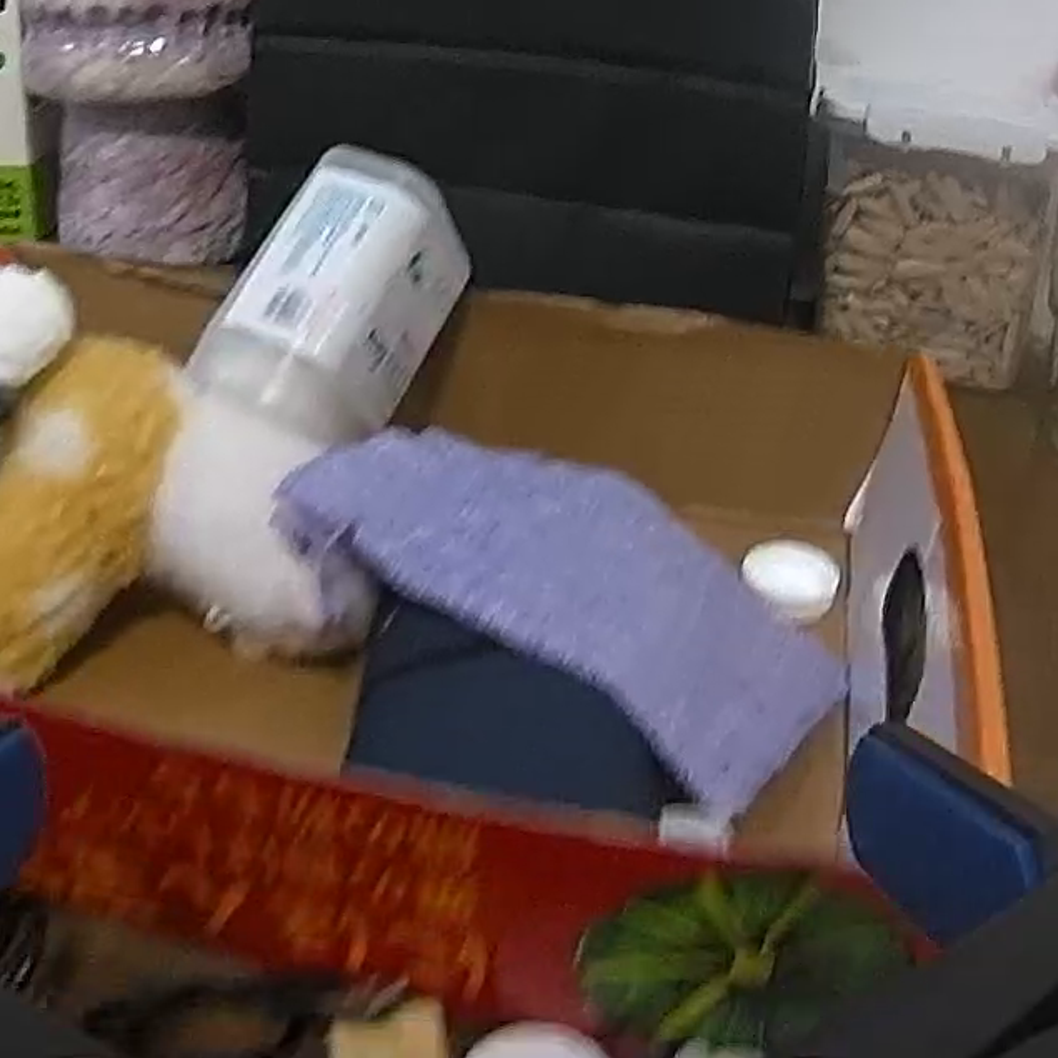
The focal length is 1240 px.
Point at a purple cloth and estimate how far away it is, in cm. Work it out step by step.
Location: (562, 562)
Edges: (358, 445), (806, 730)
Apparent size = √((806 - 358)² + (730 - 445)²) = 531 px
Real size ≈ 13.8 cm
Distance = focal length · real size / apparent size = 1240 · 13.8 / 531 = 32.2 cm
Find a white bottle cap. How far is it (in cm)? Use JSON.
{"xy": [793, 577], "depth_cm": 36.4}
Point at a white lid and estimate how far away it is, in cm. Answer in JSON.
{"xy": [932, 119], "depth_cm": 46.8}
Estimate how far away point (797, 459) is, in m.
0.398
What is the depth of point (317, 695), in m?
0.326
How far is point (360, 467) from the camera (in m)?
0.322
